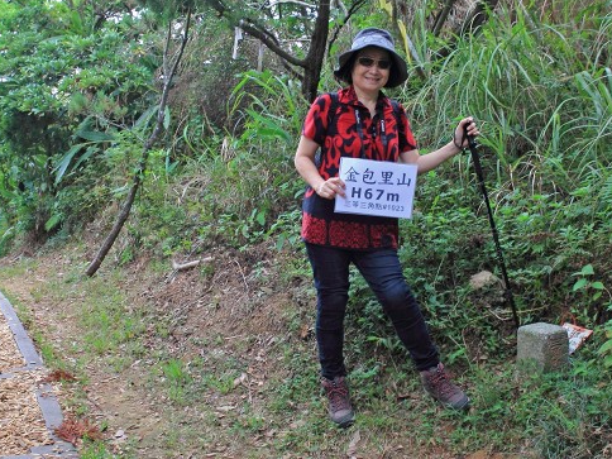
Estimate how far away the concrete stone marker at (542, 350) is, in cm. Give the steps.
Opposite edges: (516, 347), (568, 347)
Actual size across the line of sight ≈ 25.6 cm
Apparent size = 568 - 516 = 52 px
Focal length ≈ 760 px
Distance from the camera = focal length × actual size / apparent size = 760 × 25.6 / 52 = 374.2 cm
